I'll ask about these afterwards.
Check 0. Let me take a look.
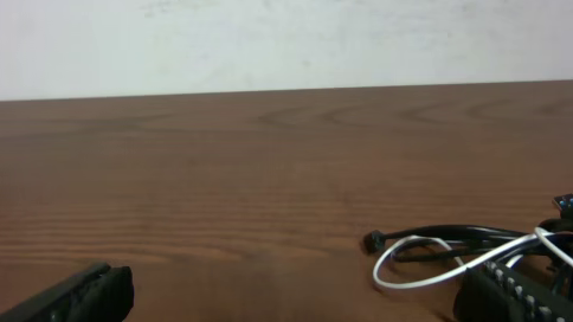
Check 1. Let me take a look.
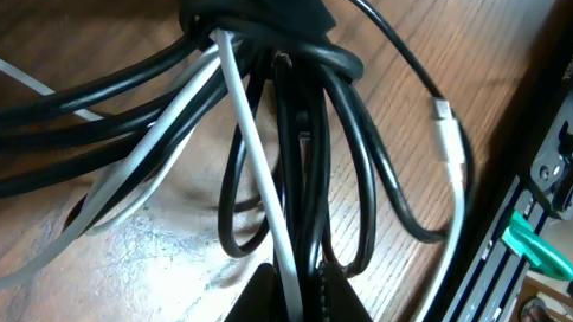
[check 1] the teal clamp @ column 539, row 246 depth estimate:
24.5 cm
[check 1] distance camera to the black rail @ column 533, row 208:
26.3 cm
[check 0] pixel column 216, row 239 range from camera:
33.8 cm
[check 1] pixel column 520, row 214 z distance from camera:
25.2 cm
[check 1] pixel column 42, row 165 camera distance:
14.6 cm
